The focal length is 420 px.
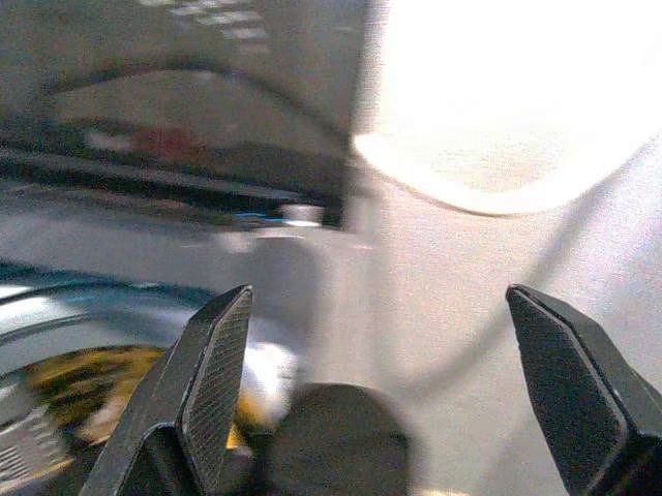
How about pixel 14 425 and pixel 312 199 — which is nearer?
pixel 312 199

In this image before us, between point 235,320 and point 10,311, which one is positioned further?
point 10,311

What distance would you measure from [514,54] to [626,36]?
9.5 cm

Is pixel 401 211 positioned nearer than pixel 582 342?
No

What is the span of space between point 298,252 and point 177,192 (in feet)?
0.352

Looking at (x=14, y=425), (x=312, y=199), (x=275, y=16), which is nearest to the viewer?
(x=275, y=16)

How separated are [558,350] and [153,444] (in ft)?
0.263

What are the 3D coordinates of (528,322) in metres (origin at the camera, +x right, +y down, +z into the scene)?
(0.048, 0.020, 0.100)

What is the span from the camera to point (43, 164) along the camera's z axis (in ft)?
1.062

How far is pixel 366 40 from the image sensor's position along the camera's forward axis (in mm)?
251

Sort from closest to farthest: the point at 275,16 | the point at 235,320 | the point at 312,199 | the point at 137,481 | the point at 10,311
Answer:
the point at 137,481 → the point at 235,320 → the point at 275,16 → the point at 312,199 → the point at 10,311

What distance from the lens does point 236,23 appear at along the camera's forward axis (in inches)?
10.13

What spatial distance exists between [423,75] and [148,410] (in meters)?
0.400

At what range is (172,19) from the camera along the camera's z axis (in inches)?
10.26

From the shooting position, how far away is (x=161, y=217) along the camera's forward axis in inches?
12.65

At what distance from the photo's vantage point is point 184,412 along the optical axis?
0.228 ft

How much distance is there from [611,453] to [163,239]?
312 mm

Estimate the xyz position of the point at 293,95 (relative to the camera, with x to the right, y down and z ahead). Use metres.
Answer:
(-0.025, -0.097, 0.274)

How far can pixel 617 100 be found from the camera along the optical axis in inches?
15.73

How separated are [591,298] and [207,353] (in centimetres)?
55.7

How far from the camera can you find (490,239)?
48.5 cm

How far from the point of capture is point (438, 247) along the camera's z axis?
0.495 metres

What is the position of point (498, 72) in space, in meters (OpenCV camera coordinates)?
(0.160, -0.162, 0.397)
